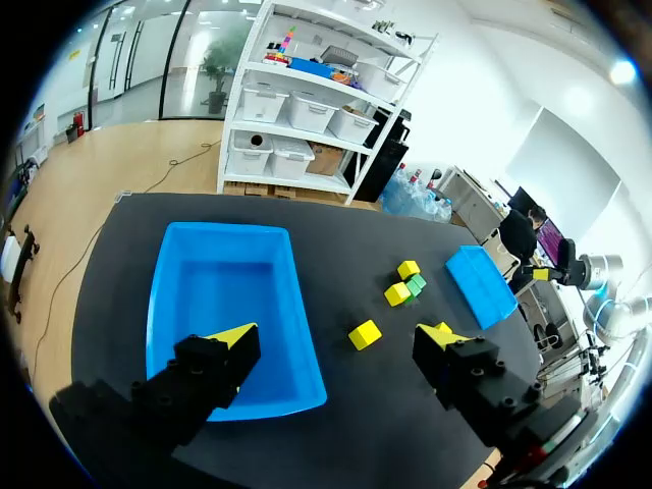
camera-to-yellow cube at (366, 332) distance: 0.28 m
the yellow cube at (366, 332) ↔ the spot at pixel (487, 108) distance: 3.22 m
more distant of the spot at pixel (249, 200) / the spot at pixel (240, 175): the spot at pixel (240, 175)
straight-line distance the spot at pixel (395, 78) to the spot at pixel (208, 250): 1.56 m
